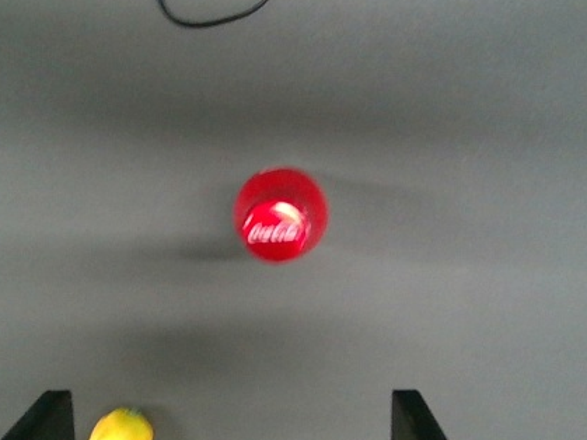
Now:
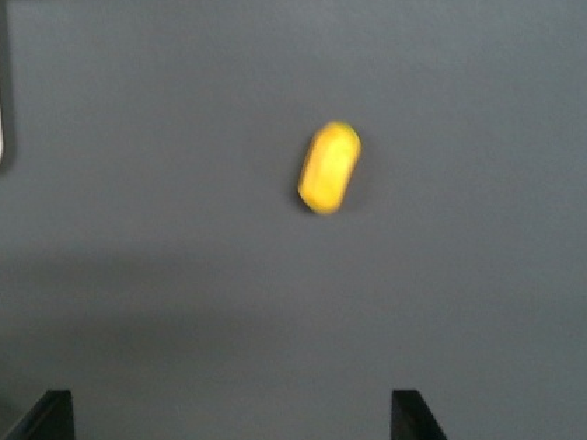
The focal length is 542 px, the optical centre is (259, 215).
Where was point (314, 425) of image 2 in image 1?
out of view
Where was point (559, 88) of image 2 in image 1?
[408, 373]
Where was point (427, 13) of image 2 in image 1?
[239, 277]
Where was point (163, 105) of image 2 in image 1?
out of view
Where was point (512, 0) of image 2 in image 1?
[343, 266]
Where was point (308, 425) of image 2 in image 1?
out of view
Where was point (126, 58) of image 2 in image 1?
out of view
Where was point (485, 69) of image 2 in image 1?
[312, 345]
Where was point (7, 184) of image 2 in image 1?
out of view
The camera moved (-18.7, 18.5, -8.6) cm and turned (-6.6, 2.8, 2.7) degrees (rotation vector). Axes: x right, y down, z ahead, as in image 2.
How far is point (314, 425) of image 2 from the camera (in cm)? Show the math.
Match in image 1: out of view, so can't triangulate
Depth by eye ≈ 57.4 cm
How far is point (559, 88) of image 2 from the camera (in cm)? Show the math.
Match in image 1: (408, 373)
Lens distortion: small
Corrected for the turn = (408, 373) rotated by (6.6, -2.8, -2.7) degrees = (382, 299)
Disparity in y = 299 − 88 = 211 px
Pixels from centre = 299 − 215 = 84 px
Depth = (focal length × move down − pixels from centre × move ahead) ÷ disparity = (542 × 18.5 − 84 × (-8.6)) ÷ 211 = (10027 − (-722.4)) ÷ 211 = 10749.4 ÷ 211 = 50.9 cm
